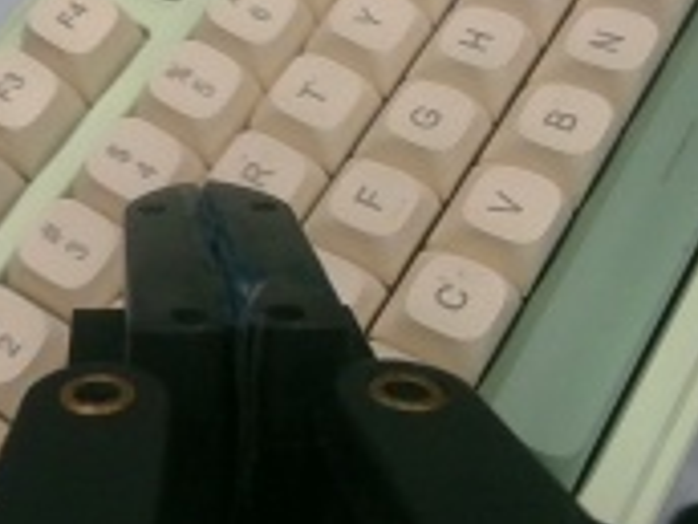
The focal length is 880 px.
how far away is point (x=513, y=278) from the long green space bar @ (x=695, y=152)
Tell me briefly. Close to 3.6 centimetres.
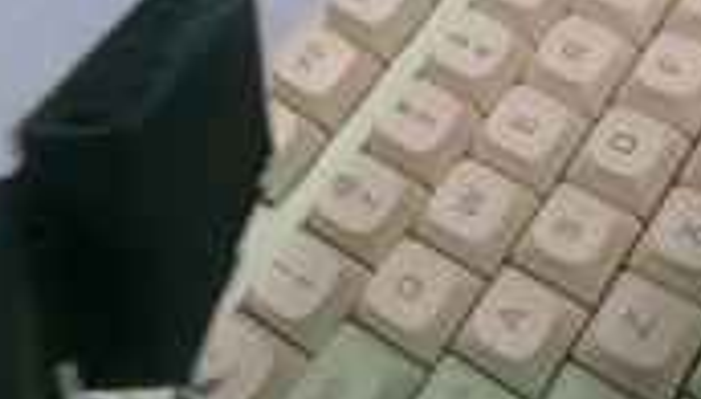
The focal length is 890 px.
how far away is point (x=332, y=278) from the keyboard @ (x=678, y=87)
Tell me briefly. Close to 7.3 centimetres.
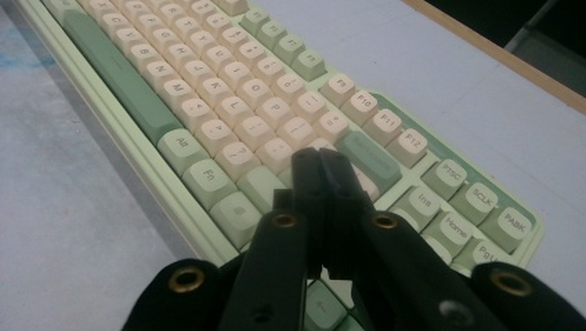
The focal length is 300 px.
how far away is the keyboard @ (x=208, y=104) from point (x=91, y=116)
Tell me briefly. Close to 7.3 centimetres.
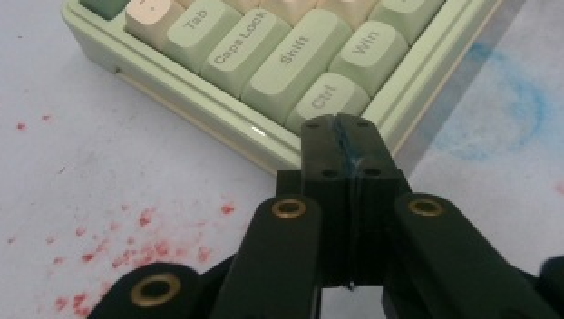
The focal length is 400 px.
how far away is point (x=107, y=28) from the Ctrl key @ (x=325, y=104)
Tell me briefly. Close to 9.4 centimetres.
